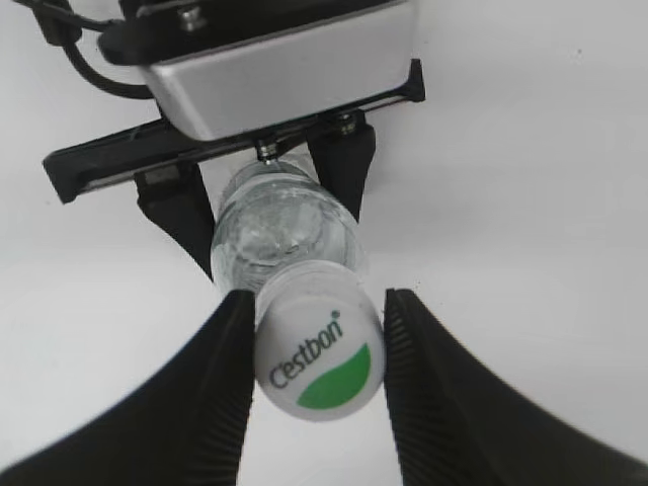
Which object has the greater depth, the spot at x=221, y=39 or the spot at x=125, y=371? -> the spot at x=125, y=371
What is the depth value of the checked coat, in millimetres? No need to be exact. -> not in the image
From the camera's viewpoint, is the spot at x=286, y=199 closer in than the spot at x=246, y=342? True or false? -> false
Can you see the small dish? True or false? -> false
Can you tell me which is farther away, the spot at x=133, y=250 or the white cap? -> the spot at x=133, y=250
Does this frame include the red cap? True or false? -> false
